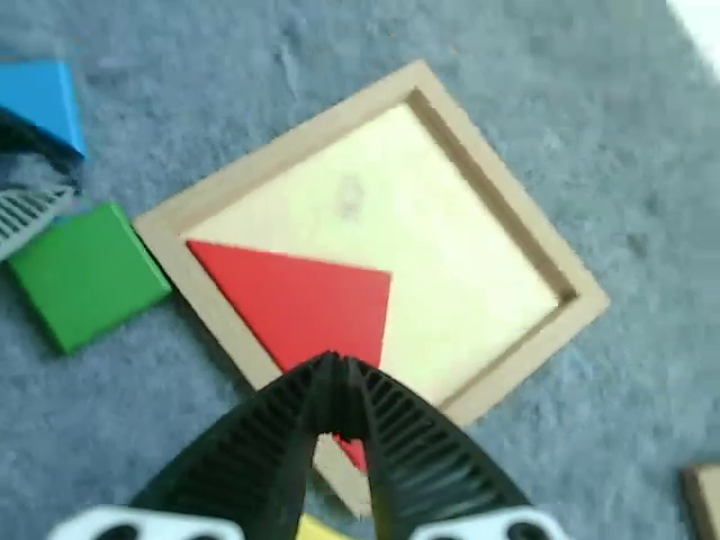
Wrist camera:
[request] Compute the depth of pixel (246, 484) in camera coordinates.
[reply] Roughly 8.3 centimeters.
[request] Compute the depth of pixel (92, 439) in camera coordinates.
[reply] Roughly 15.1 centimeters.
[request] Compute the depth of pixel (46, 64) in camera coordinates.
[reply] Roughly 15.5 centimeters.
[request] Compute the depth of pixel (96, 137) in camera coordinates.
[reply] Roughly 16.4 centimeters.
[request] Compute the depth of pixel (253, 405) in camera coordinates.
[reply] Roughly 10.0 centimeters.
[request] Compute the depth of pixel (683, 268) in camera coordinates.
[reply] Roughly 20.2 centimeters.
